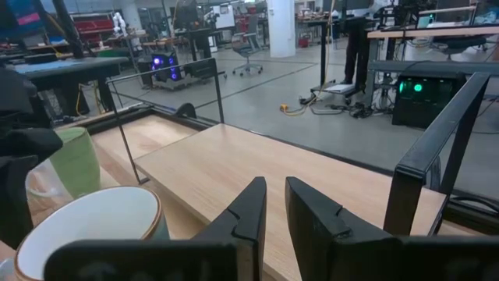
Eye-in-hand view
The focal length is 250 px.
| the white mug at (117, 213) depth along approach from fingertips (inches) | 2.5 |
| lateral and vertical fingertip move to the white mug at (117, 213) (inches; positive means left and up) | 4.4, -2.4 |
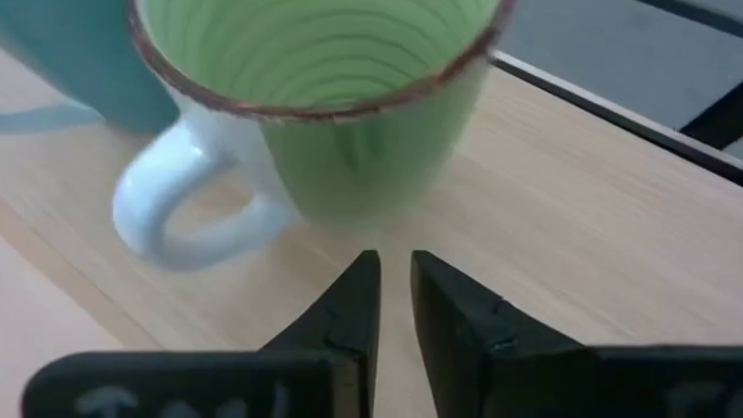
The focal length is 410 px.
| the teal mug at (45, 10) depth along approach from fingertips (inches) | 1.5 |
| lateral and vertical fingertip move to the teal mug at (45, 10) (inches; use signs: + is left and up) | 4.1, 2.5 |
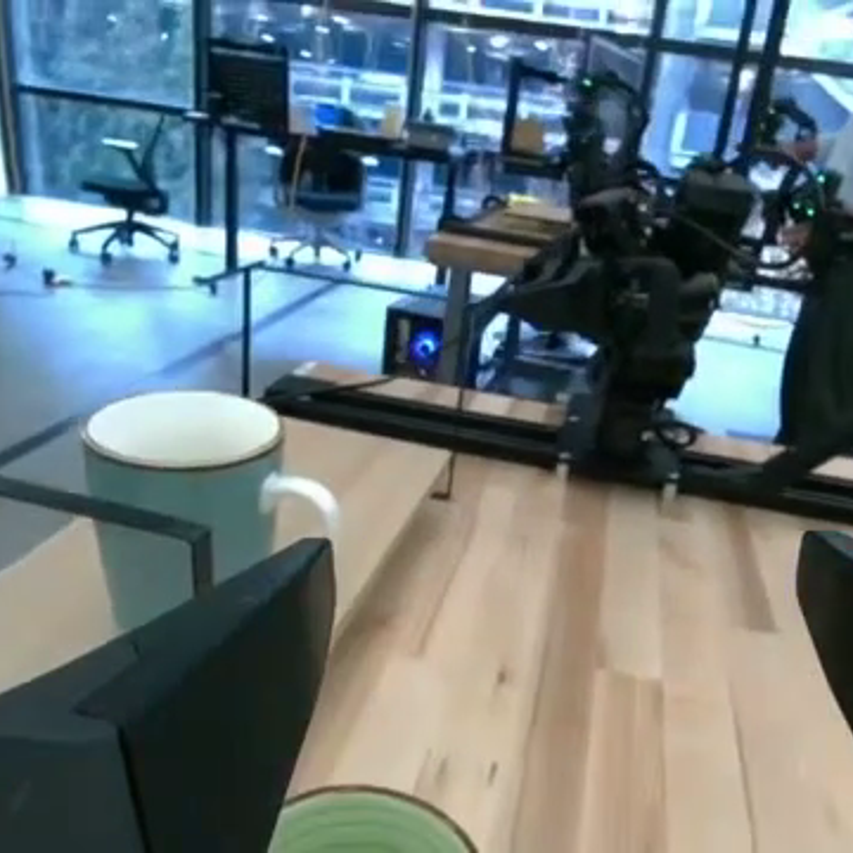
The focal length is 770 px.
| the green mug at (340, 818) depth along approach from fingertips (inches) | 4.0 |
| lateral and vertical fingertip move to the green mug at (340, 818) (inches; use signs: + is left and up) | 2.4, -6.1 |
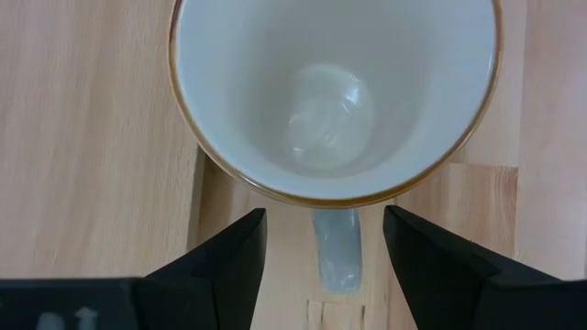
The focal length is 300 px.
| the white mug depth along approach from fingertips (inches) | 2.1 |
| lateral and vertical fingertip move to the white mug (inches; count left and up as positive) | -0.3, 1.6 |
